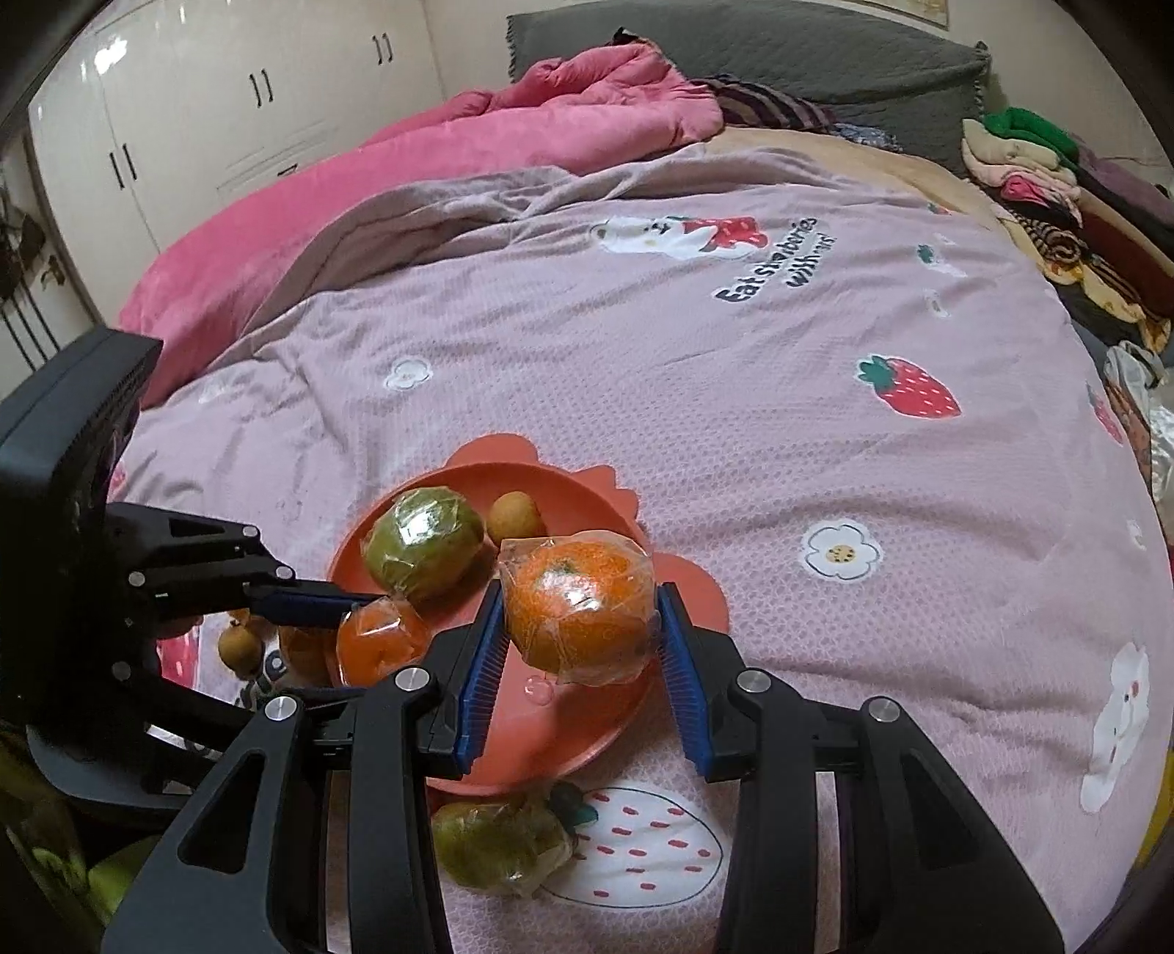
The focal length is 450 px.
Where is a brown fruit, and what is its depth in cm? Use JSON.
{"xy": [515, 518], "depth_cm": 19.0}
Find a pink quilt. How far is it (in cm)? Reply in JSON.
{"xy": [605, 107], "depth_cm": 59.2}
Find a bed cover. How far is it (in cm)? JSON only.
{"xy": [850, 405], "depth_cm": 21.7}
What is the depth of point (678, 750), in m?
0.13
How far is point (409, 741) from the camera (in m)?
0.06
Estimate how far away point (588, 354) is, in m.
0.27
